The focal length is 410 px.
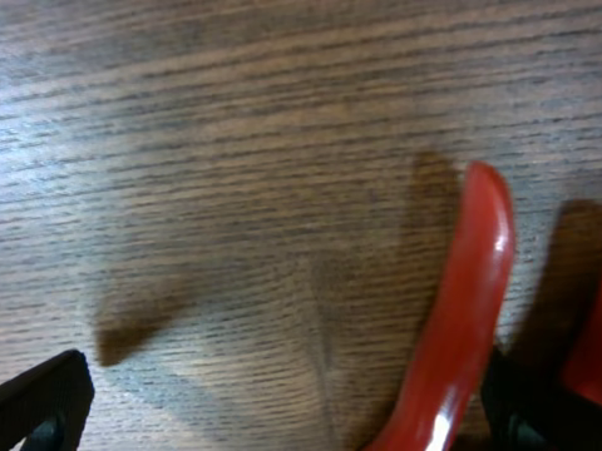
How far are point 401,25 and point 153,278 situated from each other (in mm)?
74

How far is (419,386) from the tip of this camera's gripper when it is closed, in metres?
0.031

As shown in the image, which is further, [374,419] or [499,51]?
[374,419]

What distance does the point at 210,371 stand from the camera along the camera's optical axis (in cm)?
10.1

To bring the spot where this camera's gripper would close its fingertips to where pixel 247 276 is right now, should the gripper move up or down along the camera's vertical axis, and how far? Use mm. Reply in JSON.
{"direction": "up", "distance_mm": 23}

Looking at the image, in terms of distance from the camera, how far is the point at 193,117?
0.081 m

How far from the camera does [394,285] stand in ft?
0.302

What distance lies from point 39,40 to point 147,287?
5.5 cm

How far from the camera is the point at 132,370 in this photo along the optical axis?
0.101m

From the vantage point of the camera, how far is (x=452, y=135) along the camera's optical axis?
0.267 feet

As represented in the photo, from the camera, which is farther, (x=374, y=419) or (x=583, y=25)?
(x=374, y=419)

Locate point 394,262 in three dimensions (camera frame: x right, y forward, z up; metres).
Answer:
(0.020, 0.090, -0.008)

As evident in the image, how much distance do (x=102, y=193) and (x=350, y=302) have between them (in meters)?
0.060

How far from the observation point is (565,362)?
0.316ft

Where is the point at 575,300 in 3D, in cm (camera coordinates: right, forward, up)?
(6.1, 9.2, -1.7)

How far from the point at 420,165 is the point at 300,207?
0.026 metres

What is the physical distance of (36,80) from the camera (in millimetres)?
79

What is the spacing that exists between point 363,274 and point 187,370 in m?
0.050

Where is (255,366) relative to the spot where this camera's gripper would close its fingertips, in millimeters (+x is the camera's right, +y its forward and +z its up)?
(-8, 5, 0)

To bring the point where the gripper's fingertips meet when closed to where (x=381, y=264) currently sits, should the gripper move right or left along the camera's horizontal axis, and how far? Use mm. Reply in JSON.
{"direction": "right", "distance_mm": 21}

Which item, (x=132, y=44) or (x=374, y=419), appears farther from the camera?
(x=374, y=419)

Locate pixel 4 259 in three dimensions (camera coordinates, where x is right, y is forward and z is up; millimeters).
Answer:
(-69, 92, -8)

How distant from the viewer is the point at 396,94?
3.11 inches

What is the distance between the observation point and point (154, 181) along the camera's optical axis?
8.5cm

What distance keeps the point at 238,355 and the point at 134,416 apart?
0.035 meters
